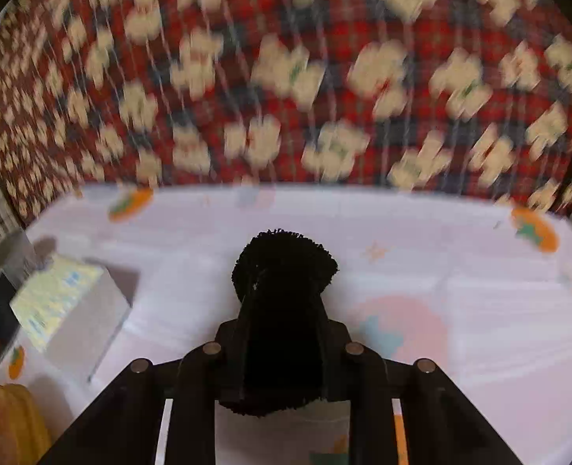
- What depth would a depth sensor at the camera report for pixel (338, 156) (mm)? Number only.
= 268
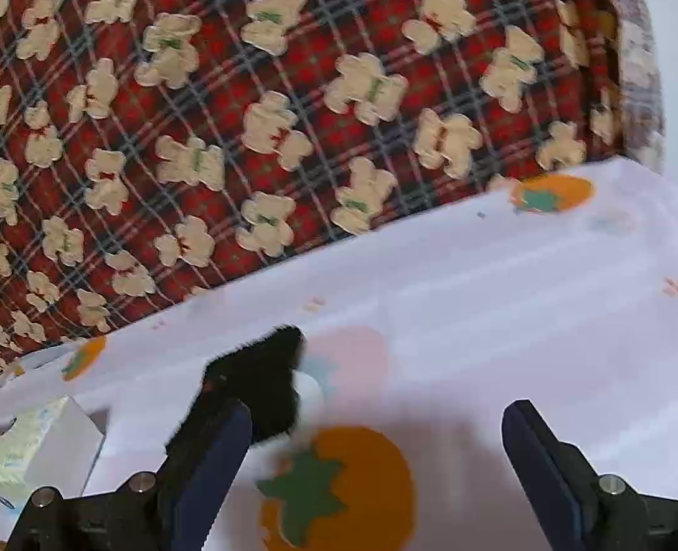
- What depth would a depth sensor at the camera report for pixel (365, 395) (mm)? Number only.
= 211
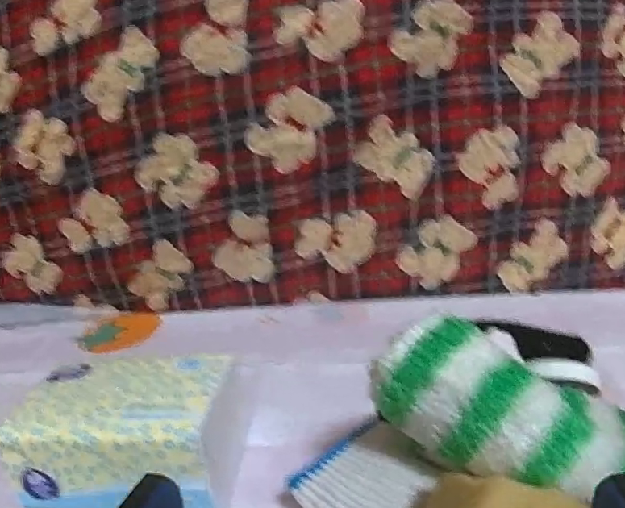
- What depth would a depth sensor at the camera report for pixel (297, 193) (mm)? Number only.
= 451
